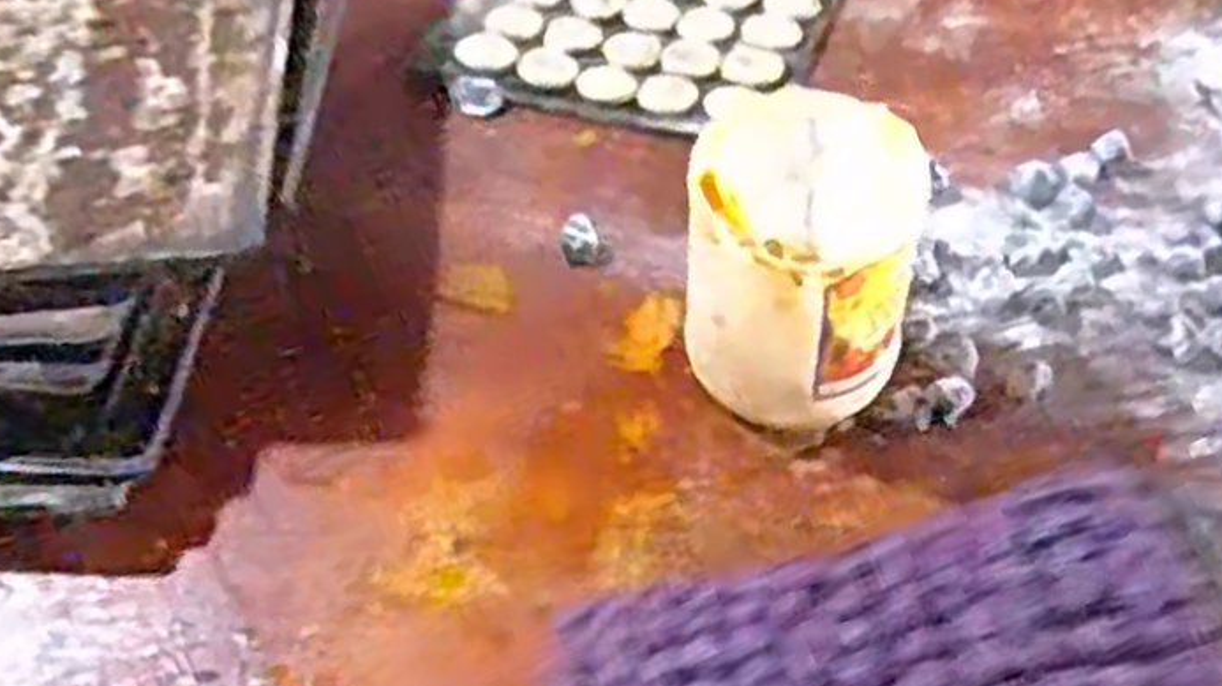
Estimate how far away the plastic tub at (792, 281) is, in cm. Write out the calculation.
Edge pixels: (801, 85), (801, 435)
Real span ≈ 23.0 cm
Span in the image = 435 − 85 = 350 px
Focal length ≈ 1240 px
Depth = focal length × real span ÷ span in the image = 1240 × 23.0 ÷ 350 = 81.5 cm
